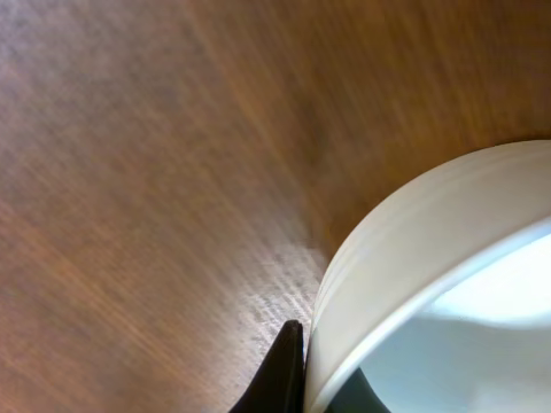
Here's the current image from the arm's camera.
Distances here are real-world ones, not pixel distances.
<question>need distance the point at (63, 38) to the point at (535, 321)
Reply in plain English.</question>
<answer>As the crow flies, the point at (63, 38) to the point at (535, 321) is 14.6 cm.</answer>
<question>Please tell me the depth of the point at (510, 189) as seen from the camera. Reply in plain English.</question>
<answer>The camera depth at the point at (510, 189) is 6.1 cm.</answer>
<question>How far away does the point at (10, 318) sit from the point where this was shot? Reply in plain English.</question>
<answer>Looking through the camera, the point at (10, 318) is about 13.2 cm away.</answer>
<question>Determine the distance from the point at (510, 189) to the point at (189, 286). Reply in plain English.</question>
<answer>Taking depth into account, the point at (510, 189) and the point at (189, 286) are 9.1 cm apart.</answer>
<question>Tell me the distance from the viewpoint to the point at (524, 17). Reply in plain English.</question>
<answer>The point at (524, 17) appears at a camera distance of 7.0 cm.</answer>
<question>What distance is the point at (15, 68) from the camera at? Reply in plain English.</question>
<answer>The distance between the camera and the point at (15, 68) comes out to 8.8 cm.</answer>
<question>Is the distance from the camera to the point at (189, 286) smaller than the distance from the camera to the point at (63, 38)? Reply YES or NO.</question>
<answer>NO</answer>
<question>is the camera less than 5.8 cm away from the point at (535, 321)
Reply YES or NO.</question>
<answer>NO</answer>
